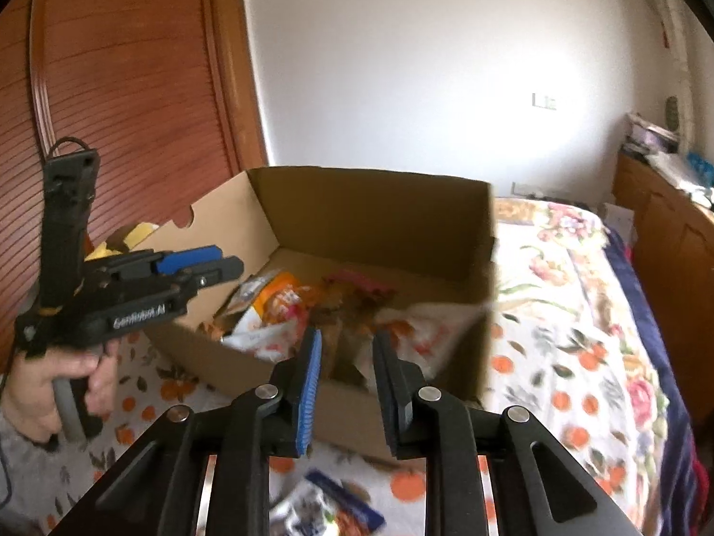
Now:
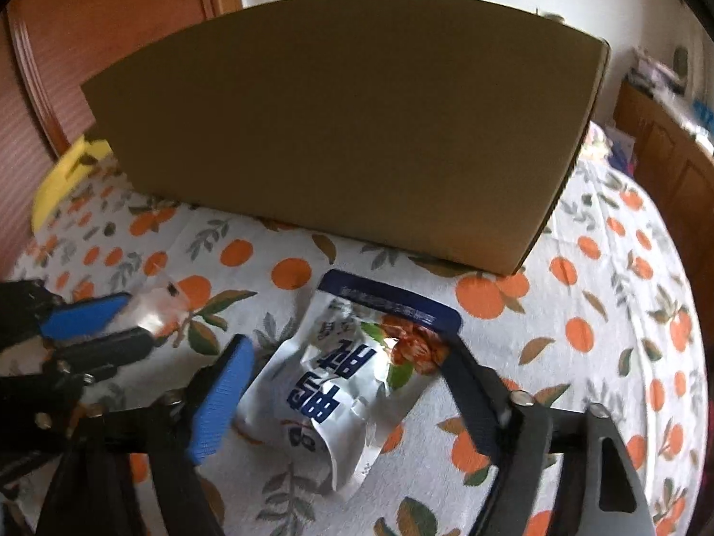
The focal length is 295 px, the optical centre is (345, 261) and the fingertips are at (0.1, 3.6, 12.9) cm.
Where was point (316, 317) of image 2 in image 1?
[300, 495]
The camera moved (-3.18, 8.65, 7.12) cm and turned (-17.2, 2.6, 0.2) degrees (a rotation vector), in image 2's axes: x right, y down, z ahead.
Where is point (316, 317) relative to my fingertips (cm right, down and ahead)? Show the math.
Match in image 1: (300, 495)
Lens distortion: too large to triangulate
Depth ≈ 12.6 cm
Right of the camera = (x - centre x) × depth / focal length = (316 - 345) × 12.6 / 295 = -1.2 cm
Down from the camera = (y - centre y) × depth / focal length = (317 - 261) × 12.6 / 295 = 2.4 cm
Offset = (right, down, depth) - fingertips = (-1.2, 2.4, 12.6) - (0.1, 3.6, 12.9) = (-1.3, -1.2, -0.3) cm
Between the fingers? maybe
